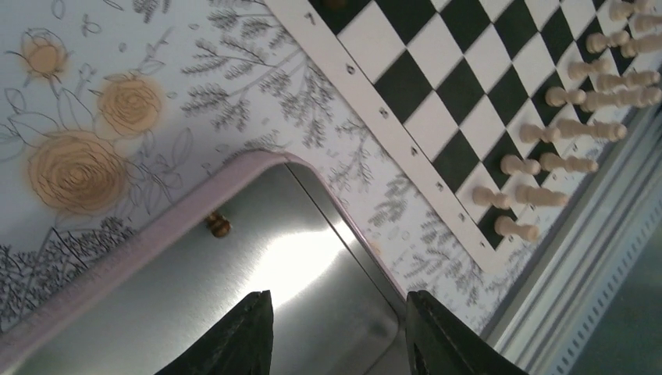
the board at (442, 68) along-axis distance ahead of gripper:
18.6cm
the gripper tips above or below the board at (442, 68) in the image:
below
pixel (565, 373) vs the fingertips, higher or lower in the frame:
lower
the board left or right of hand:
right
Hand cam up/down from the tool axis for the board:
up
